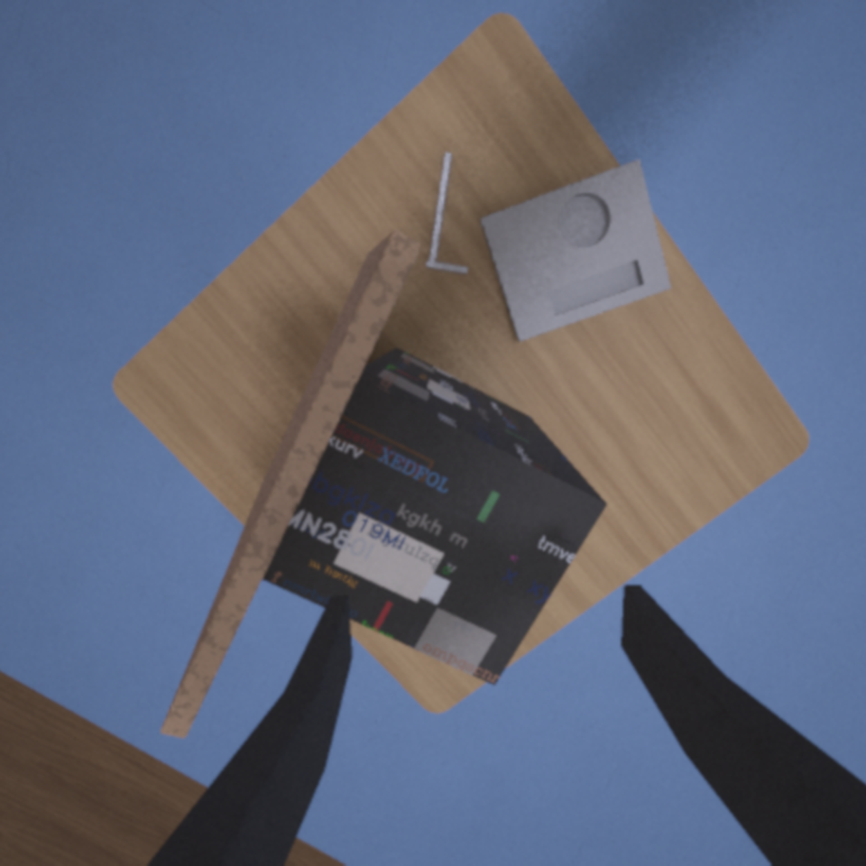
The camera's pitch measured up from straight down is 13 deg.
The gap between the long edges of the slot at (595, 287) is 0.013 m.
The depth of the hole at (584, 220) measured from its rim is 0.007 m.
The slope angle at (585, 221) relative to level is 0 deg.
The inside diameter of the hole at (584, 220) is 0.026 m.
